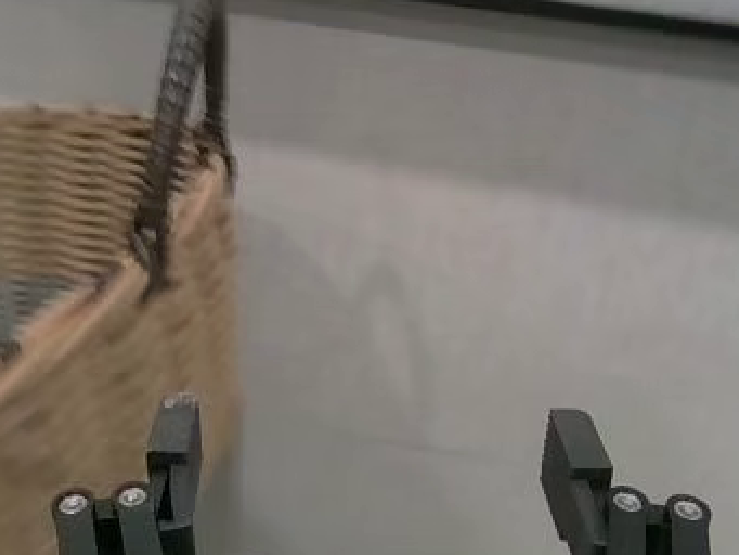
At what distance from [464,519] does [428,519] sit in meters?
0.031

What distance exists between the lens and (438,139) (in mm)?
586

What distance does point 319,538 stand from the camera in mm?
765

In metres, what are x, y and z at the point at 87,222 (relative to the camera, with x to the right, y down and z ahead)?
(-0.188, -0.037, 0.558)

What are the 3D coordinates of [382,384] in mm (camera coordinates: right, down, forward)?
(9, 83, 681)

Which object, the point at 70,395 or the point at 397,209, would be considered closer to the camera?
the point at 70,395

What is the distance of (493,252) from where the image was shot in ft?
2.016

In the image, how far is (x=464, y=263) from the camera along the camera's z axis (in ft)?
2.041

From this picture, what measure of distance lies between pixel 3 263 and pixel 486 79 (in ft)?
1.141

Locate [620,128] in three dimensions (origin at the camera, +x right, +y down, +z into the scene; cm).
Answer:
(16.3, -9.7, 55.9)

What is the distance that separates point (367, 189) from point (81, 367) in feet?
1.215

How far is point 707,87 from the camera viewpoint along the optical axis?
21.18 inches

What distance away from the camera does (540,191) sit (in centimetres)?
58.9

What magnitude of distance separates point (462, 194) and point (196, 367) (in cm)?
30.1

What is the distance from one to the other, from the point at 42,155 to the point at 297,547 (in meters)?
0.418

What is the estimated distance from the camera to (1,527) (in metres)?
0.249

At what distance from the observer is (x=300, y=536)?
768 millimetres

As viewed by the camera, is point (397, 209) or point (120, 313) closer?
point (120, 313)

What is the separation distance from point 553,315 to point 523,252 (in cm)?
5.3

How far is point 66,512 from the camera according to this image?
141 mm

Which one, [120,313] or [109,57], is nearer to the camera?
[120,313]
